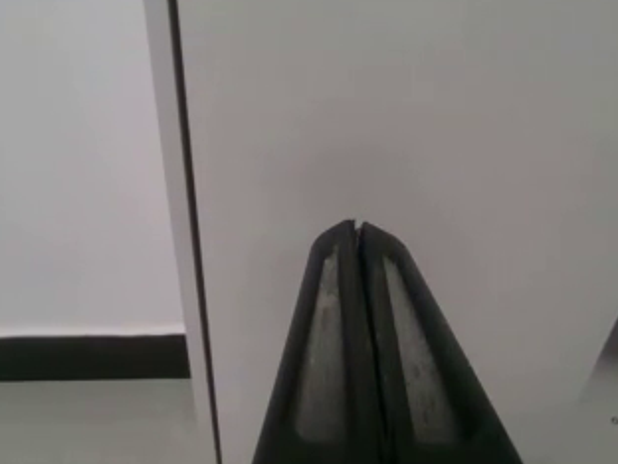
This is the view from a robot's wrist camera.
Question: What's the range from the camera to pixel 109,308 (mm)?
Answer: 741 mm

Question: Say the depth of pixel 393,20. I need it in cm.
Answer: 27.3 cm

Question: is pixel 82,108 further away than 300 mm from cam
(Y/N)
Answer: Y

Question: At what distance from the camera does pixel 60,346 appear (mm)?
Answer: 759 mm

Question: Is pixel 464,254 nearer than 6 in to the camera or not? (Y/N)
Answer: N

